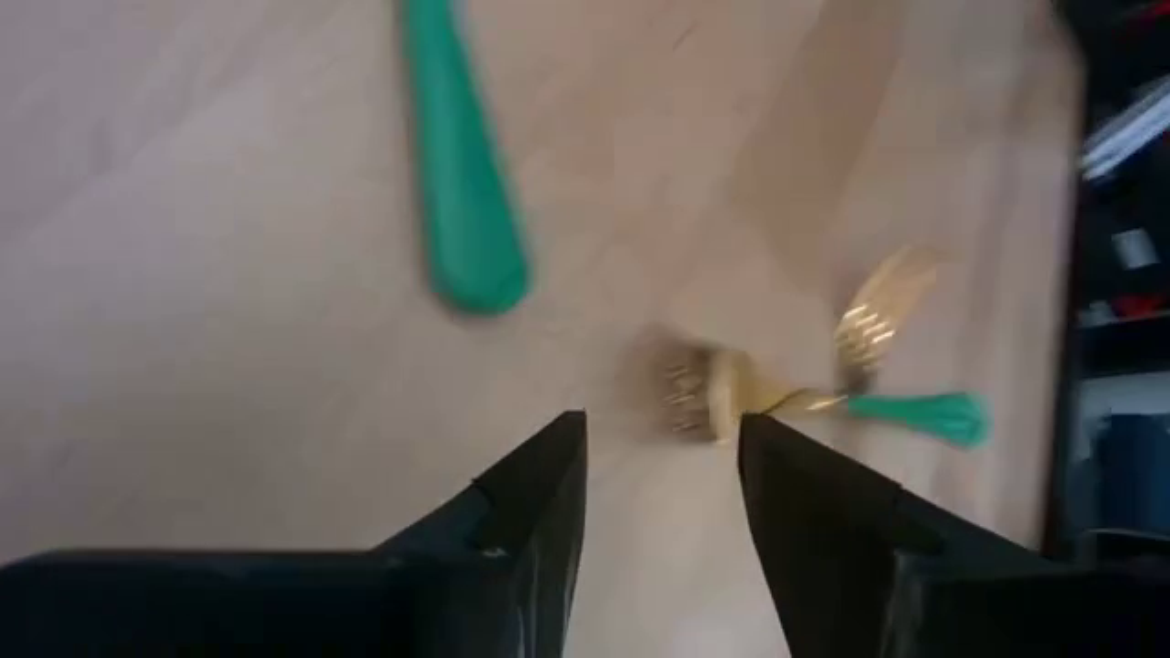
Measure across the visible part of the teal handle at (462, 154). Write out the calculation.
True span ≈ 1.7 cm
Endpoints: (419, 164), (494, 147)
Span in the image = sqrt((494 - 419)^2 + (164 - 147)^2) = 77 px
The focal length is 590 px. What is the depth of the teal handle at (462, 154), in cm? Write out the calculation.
Depth = focal length * true span / span in the image = 590 * 1.7 / 77 = 13.0 cm
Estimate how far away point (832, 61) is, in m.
0.23
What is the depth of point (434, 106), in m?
0.12
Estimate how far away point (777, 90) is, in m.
0.20
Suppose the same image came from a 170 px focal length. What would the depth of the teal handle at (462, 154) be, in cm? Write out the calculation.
Depth = focal length * true span / span in the image = 170 * 1.7 / 77 = 3.8 cm
